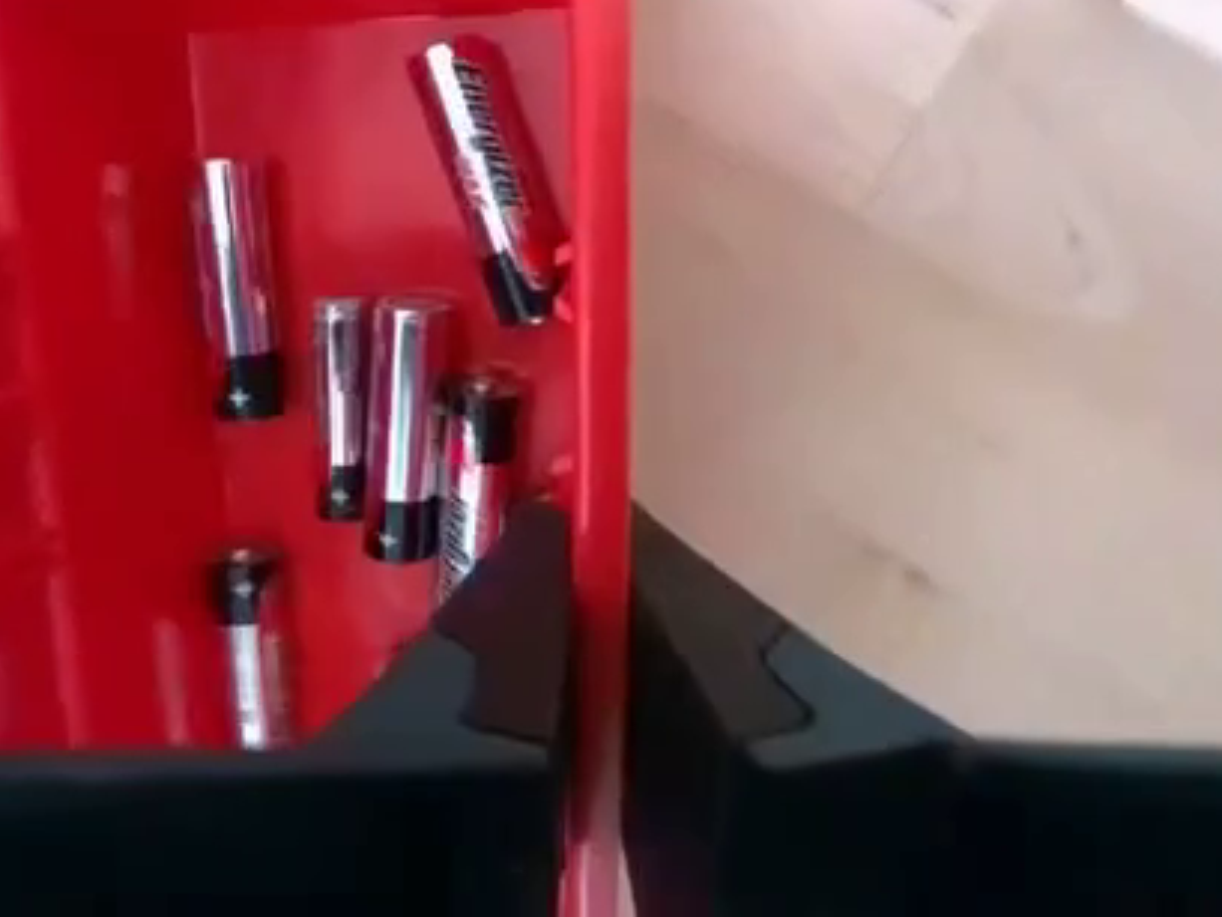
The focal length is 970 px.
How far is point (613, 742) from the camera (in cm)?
8.4
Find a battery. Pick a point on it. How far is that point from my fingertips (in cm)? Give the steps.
Where the fingertips would meet: pixel (588, 538), depth ≈ 10.9 cm
Battery: pixel (461, 76), depth ≈ 15.9 cm
Ahead = object depth - fingertip depth = 15.9 - 10.9 = 5.0 cm
Right of the fingertips ≈ -1.6 cm
Down from the fingertips ≈ -6.7 cm
Total distance = √(ahead² + right² + down²) = √(5.0² + (-1.6)² + (-6.7)²) = 8.5 cm
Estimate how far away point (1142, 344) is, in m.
0.160
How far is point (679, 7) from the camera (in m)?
0.168
